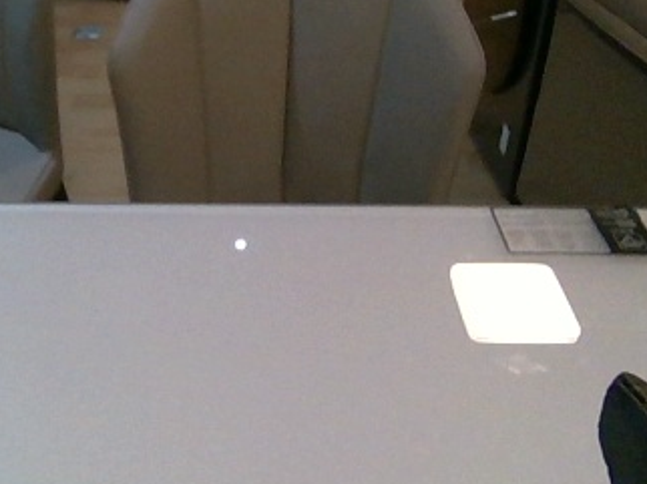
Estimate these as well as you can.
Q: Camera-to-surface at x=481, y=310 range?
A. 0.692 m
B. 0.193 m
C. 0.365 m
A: A.
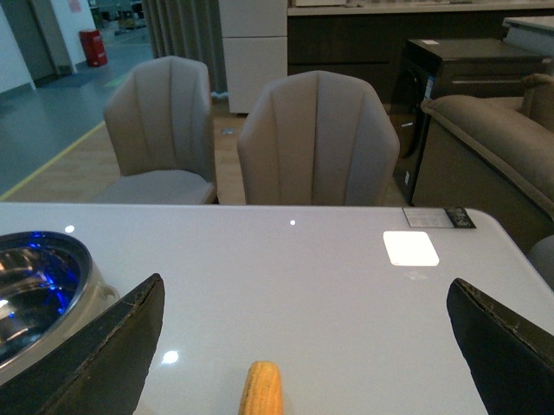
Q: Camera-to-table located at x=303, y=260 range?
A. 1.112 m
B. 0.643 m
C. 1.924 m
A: B.
